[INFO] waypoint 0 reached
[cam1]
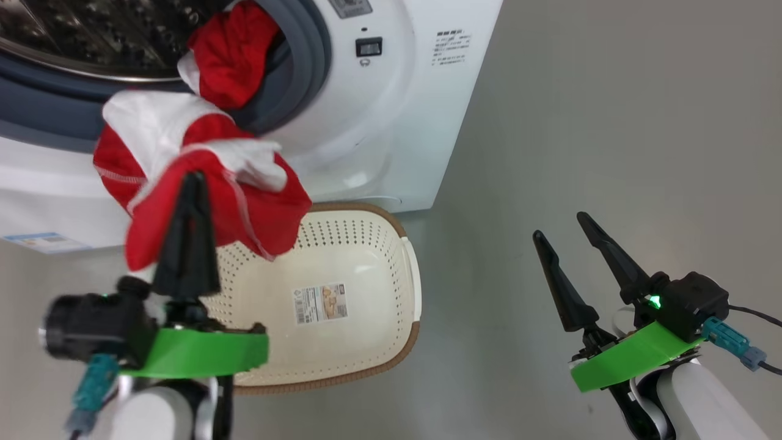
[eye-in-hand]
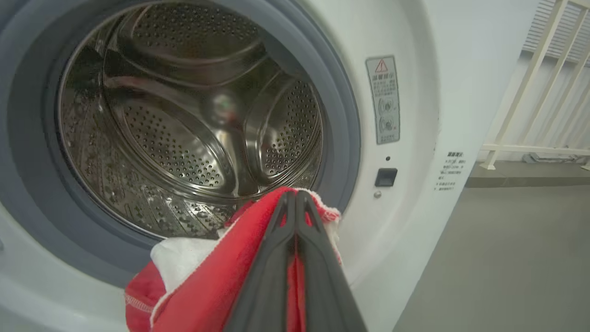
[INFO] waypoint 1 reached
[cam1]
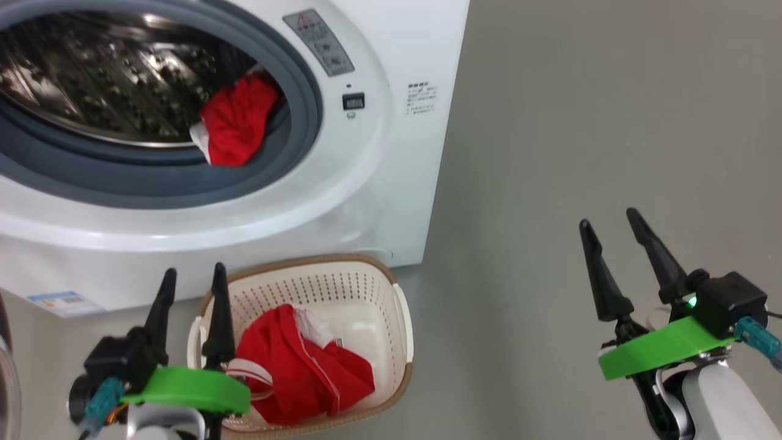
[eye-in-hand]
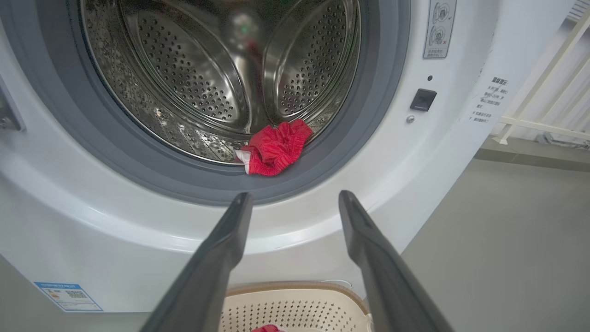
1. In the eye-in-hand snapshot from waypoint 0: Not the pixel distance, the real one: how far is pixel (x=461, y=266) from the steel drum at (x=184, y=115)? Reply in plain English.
In the real scene, pixel (x=461, y=266) and the steel drum at (x=184, y=115) are separated by 997 millimeters, point to point.
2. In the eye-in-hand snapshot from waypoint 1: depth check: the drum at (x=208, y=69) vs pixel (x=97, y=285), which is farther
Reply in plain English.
Checking the drum at (x=208, y=69) against pixel (x=97, y=285), the farther from the camera turns out to be the drum at (x=208, y=69).
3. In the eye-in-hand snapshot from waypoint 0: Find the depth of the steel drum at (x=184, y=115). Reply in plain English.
The steel drum at (x=184, y=115) appears at a camera distance of 518 millimeters.
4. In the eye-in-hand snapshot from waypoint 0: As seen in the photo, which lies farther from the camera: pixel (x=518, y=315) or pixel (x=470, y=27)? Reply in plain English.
Between pixel (x=518, y=315) and pixel (x=470, y=27), the more distant from the lens is pixel (x=518, y=315).
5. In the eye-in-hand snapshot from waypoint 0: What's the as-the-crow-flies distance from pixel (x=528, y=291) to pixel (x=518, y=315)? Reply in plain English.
The actual distance between pixel (x=528, y=291) and pixel (x=518, y=315) is close to 140 millimeters.
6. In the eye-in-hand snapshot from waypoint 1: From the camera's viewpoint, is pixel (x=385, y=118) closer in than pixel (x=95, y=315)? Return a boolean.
true
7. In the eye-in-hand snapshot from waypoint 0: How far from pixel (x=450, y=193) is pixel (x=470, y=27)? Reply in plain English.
Between pixel (x=470, y=27) and pixel (x=450, y=193), the distance is 167 millimeters.
